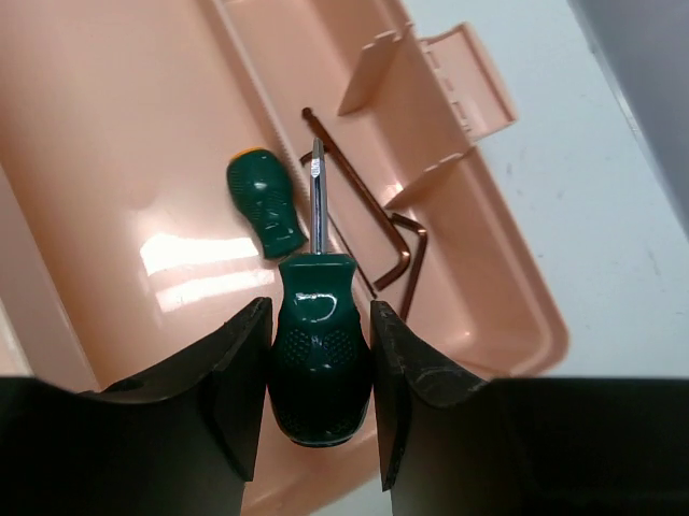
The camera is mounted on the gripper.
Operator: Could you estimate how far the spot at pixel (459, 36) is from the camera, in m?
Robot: approx. 0.331 m
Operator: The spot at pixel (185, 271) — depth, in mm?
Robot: approx. 234 mm
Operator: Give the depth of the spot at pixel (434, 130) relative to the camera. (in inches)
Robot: approx. 13.0 in
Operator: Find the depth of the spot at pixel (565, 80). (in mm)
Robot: approx. 459 mm
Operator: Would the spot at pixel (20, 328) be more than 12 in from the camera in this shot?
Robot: no
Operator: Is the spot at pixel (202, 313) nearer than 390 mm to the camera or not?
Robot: yes
